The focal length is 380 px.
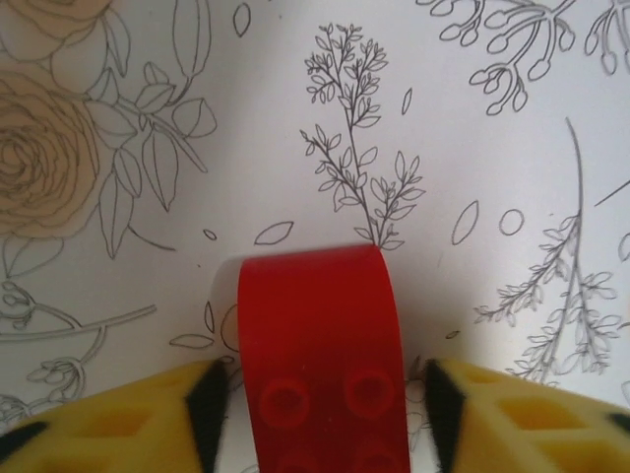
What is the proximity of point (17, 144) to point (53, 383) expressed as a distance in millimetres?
58

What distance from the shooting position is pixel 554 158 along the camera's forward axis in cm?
8.9

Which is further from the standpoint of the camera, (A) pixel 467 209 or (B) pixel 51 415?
(A) pixel 467 209

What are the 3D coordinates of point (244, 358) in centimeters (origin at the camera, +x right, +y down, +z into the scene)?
(-1.4, 2.4, 7.5)

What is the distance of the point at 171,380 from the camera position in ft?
0.259

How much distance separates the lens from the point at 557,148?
0.292 feet

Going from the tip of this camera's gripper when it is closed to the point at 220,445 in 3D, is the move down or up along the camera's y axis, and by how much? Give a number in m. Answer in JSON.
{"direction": "down", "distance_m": 0.019}

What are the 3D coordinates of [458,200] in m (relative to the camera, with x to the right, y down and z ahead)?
(0.033, -0.009, 0.090)

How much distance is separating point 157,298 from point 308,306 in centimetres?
3.9

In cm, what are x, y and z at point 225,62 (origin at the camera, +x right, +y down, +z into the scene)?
(-2.0, -3.8, 8.4)

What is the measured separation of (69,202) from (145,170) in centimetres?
1.9

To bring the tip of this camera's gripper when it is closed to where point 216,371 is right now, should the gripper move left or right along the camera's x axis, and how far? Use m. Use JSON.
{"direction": "left", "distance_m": 0.025}

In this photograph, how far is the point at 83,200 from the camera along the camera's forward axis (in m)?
0.087

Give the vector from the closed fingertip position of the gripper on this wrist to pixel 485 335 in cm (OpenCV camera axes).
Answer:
(4.0, -1.0, 0.2)

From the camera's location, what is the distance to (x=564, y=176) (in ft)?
0.296

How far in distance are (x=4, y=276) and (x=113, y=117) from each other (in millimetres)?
46

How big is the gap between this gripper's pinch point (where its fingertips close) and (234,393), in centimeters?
2.3

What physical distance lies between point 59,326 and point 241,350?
0.050 m

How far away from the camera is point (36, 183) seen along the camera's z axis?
8.7 centimetres

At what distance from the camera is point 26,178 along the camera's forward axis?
86mm

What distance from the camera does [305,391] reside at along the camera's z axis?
0.075 meters

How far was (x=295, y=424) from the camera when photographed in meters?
0.076

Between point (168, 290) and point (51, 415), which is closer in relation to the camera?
point (51, 415)

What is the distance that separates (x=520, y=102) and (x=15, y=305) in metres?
0.128
